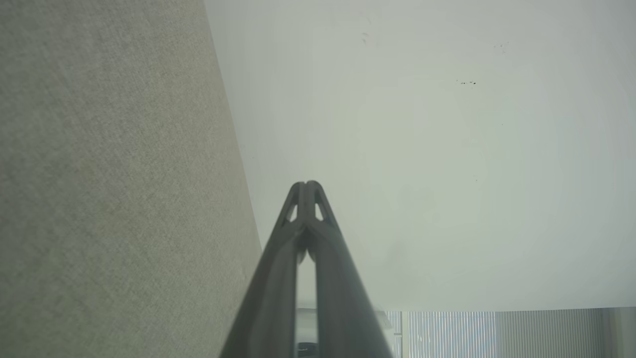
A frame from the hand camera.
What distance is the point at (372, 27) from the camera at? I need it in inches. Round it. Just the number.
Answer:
19
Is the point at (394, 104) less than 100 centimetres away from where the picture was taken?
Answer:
yes
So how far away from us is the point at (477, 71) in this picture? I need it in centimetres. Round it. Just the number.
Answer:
54
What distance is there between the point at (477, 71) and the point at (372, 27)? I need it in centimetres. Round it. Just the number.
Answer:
27
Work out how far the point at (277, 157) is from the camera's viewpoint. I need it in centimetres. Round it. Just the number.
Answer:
68
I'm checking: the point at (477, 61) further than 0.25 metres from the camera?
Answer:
yes
